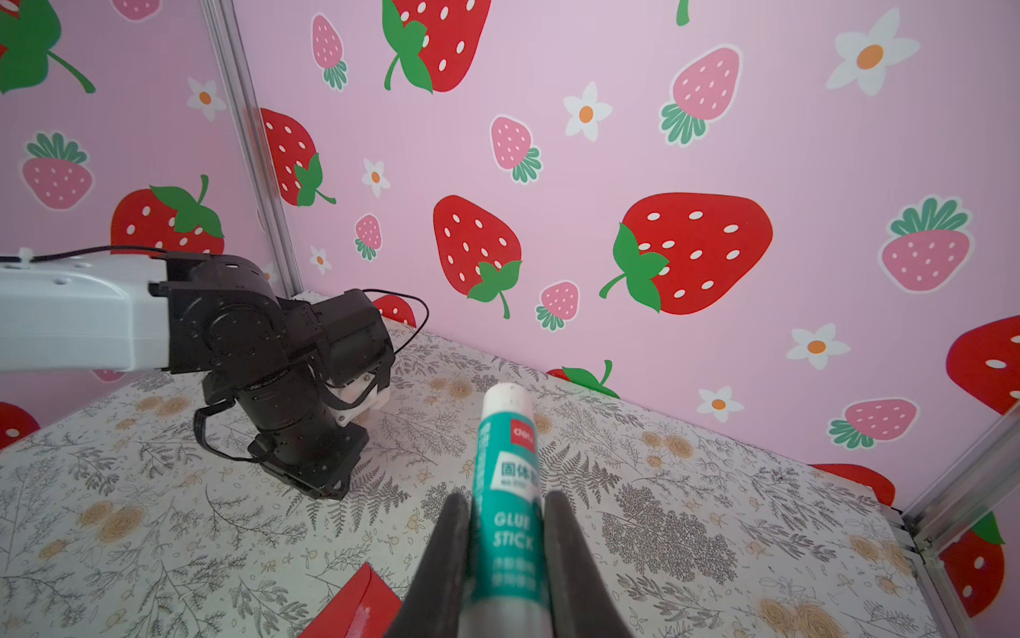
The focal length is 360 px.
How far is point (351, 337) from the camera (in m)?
0.317
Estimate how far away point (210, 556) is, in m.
0.379
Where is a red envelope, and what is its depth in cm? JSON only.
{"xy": [359, 614], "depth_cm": 34.4}
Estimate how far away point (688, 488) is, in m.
0.479
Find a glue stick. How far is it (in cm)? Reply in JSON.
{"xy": [504, 607], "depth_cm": 6.3}
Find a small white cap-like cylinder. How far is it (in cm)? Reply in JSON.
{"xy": [508, 397], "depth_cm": 10.7}
